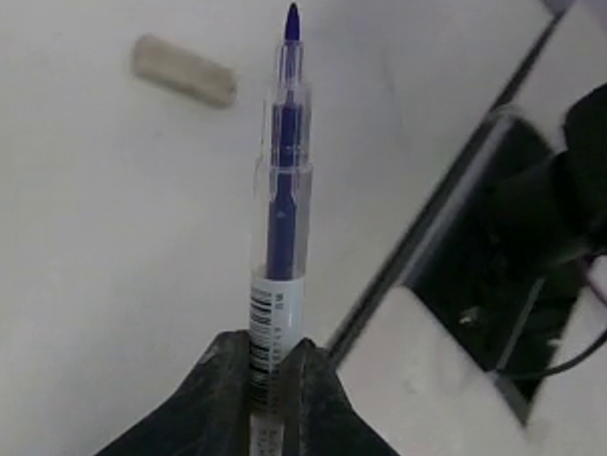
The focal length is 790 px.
**Say how far the spot at pixel 67,406 is from the spot at pixel 451,306. (in cm)**
23.2 cm

**what depth is the spot at pixel 179,440 at
(in cm)**
9.3 cm

**Looking at this photo, what's the depth of the spot at pixel 447,103? (in cm)**
54.4 cm

**How much more distant from the viewpoint is the spot at pixel 573,119 than the spot at pixel 322,406? (in cm)**
32.3 cm

**Estimate how far the spot at pixel 179,440 lies from the spot at pixel 573,119 in the physical scene. (in cm)**
38.2 cm

**Which is closest to the camera between the spot at pixel 409,7 and the spot at pixel 451,306?**
The spot at pixel 451,306

**camera to the spot at pixel 67,406 distance pls
(in cm)**
31.9 cm

